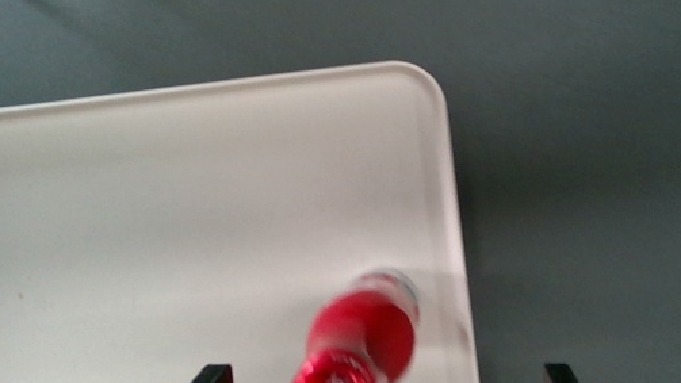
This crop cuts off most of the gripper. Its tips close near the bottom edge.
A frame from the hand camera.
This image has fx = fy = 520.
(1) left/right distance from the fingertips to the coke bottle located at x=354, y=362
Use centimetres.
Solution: 1 centimetre to the left
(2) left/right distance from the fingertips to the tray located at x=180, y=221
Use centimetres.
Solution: 15 centimetres to the left
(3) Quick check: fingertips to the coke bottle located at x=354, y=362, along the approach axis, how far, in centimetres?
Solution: 2 centimetres
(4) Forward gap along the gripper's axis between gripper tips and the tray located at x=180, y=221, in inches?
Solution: 8 inches
